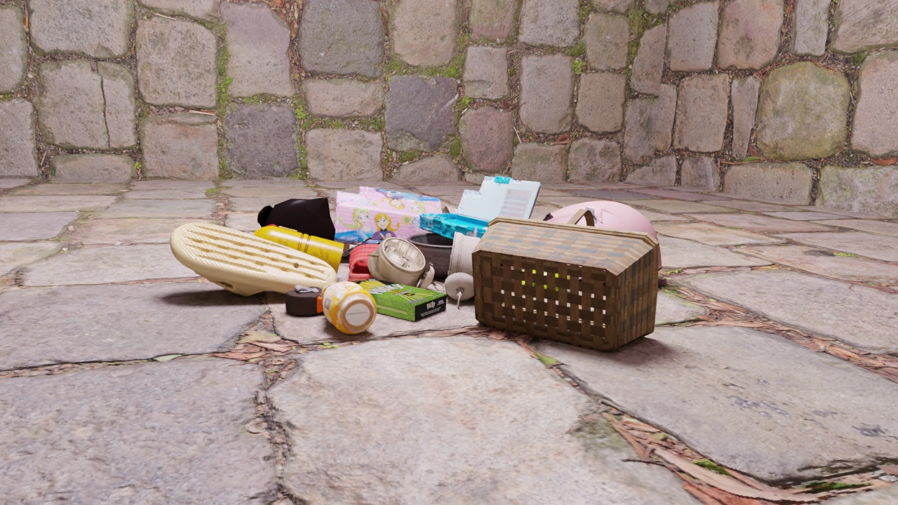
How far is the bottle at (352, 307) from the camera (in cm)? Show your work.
Endpoints: (321, 306), (376, 306)
True size ~ 7.4 cm
Size in pixels = 376 - 321 = 55 px
Focal length ~ 640 px
Depth = focal length * true size / size in pixels = 640 * 7.4 / 55 = 86.1 cm
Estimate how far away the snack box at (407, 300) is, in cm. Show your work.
Endpoints: (358, 283), (446, 298)
True size ~ 13.6 cm
Size in pixels = sqrt((446 - 358)**2 + (298 - 283)**2) = 89 px
Depth = focal length * true size / size in pixels = 640 * 13.6 / 89 = 97.8 cm
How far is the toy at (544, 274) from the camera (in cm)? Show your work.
Endpoints: (521, 284), (570, 275)
True size ~ 8.4 cm
Size in pixels = sqrt((570 - 521)**2 + (284 - 275)**2) = 50 px
Depth = focal length * true size / size in pixels = 640 * 8.4 / 50 = 107.5 cm
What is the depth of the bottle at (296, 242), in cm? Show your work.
Endpoints: (260, 227), (339, 262)
True size ~ 14.9 cm
Size in pixels = sqrt((339 - 260)**2 + (262 - 227)**2) = 86 px
Depth = focal length * true size / size in pixels = 640 * 14.9 / 86 = 110.9 cm
